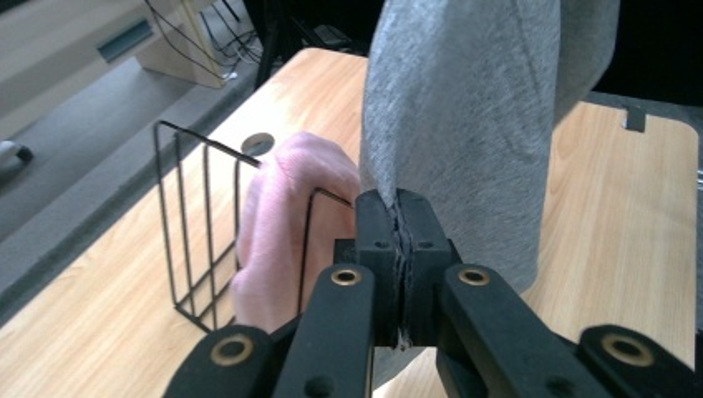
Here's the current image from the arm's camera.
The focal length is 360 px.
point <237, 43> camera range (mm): 1886
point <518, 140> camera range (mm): 157
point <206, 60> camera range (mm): 1585
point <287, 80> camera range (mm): 605
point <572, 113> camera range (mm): 484
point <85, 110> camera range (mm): 1661
